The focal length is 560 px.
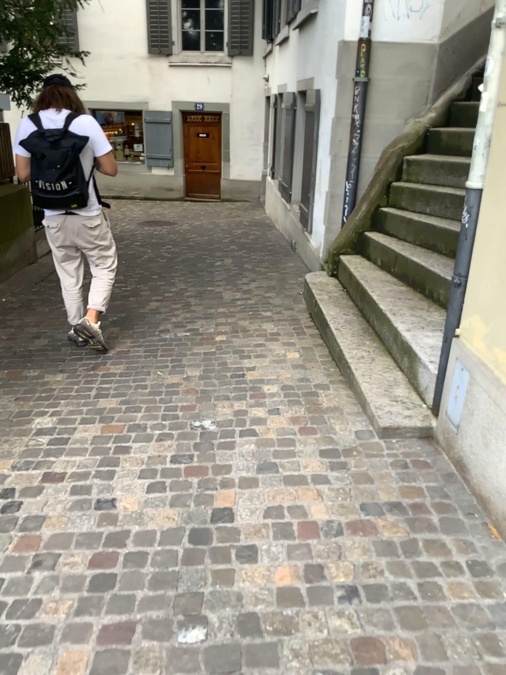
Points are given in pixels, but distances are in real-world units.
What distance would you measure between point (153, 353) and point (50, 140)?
147 centimetres

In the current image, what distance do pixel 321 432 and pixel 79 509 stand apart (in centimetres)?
117

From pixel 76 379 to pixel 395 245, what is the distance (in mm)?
2603

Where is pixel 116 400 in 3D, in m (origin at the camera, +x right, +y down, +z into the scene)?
(-0.76, 0.40, 3.13)

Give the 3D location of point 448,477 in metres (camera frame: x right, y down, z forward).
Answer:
(0.82, 0.62, 2.34)

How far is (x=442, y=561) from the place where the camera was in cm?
189

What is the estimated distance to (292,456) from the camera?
2547mm

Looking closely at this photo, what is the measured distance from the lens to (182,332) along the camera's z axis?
13.8 ft

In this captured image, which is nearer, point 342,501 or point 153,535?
point 153,535

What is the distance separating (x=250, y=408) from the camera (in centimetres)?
300

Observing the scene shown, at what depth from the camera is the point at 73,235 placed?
12.0 ft

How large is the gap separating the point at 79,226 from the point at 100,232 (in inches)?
5.7

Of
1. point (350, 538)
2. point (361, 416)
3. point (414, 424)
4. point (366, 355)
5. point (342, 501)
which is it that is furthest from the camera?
point (366, 355)

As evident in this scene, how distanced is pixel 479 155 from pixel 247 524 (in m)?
1.72

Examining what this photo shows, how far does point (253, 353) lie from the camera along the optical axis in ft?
12.3

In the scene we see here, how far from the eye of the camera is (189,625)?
1667 millimetres

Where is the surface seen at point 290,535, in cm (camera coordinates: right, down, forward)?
(14, 75, 204)

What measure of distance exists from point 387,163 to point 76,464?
3.58m

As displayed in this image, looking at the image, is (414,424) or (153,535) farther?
(414,424)

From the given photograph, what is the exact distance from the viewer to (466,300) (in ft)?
7.85

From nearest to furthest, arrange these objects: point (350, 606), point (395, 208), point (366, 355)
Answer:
1. point (350, 606)
2. point (366, 355)
3. point (395, 208)

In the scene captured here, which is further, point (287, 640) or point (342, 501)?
point (342, 501)

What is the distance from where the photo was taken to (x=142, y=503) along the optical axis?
224 cm
